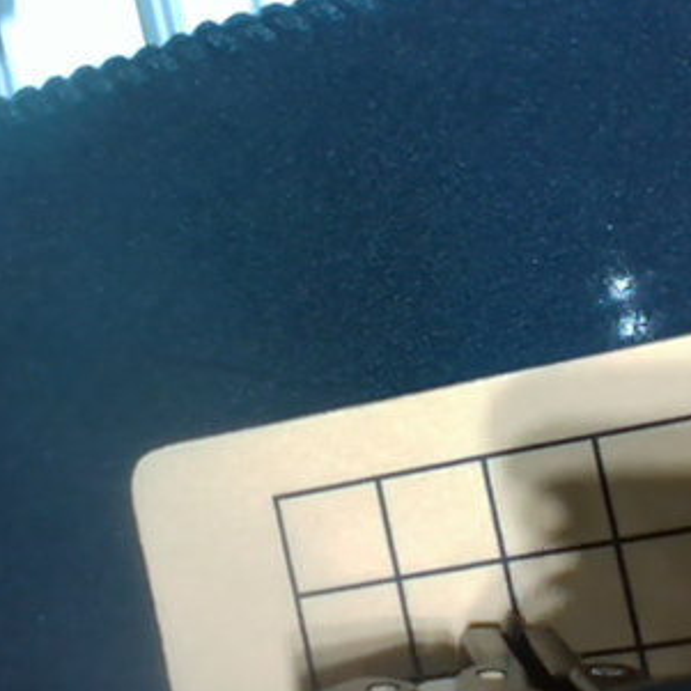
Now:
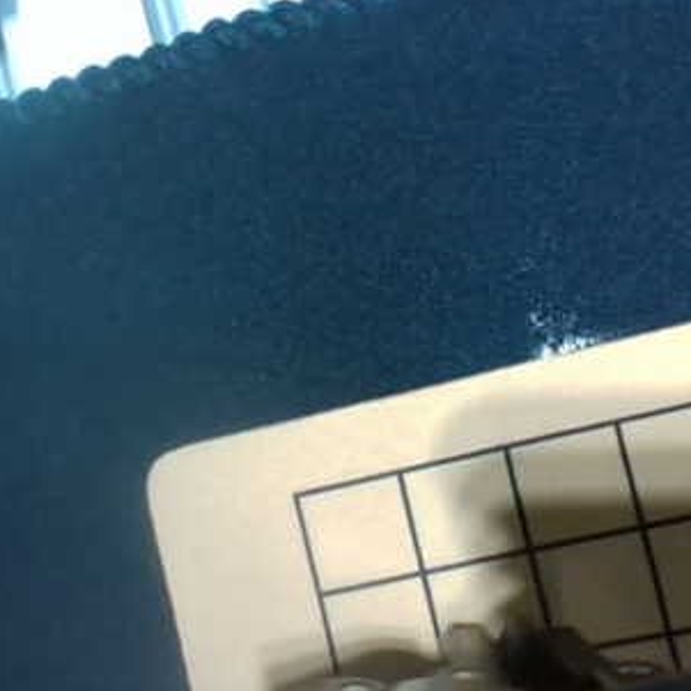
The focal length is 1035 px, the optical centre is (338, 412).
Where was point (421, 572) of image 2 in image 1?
[396, 578]
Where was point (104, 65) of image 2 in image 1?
[97, 66]
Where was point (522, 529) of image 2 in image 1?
[497, 538]
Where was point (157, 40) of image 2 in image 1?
[150, 40]
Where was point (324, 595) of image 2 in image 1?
[302, 597]
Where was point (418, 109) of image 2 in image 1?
[406, 116]
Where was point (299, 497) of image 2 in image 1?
[279, 499]
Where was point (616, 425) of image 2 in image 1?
[593, 439]
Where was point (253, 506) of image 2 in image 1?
[234, 507]
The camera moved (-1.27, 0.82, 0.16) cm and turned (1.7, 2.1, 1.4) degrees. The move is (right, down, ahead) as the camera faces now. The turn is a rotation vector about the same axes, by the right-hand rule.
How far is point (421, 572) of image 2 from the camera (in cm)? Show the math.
Same point in image 1: (396, 578)
Lens distortion: small
With the camera's turn undone = (396, 578) rotated by (-1.7, -2.1, -1.4) degrees = (363, 608)
Parallax in x = 363 - 421 = -58 px
Pixels from centre = 363 - 338 = 25 px
Depth = (focal length * move right - pixels from centre * move ahead) / parallax = (1035 * (-1.27) - 25 * 0.16) / (-58) = (-1314.45 - 4) / (-58) = -1318.45 / (-58) = 22.7 cm
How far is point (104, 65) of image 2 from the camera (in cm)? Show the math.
Same point in image 1: (97, 66)
Lens distortion: small
With the camera's turn undone = (97, 66) rotated by (-1.7, -2.1, -1.4) degrees = (51, 103)
Parallax in x = 51 - 104 = -53 px
Pixels from centre = 51 - 338 = -287 px
Depth = (focal length * move right - pixels from centre * move ahead) / parallax = (1035 * (-1.27) - (-287) * 0.16) / (-53) = (-1314.45 - (-45.92)) / (-53) = -1268.53 / (-53) = 23.9 cm
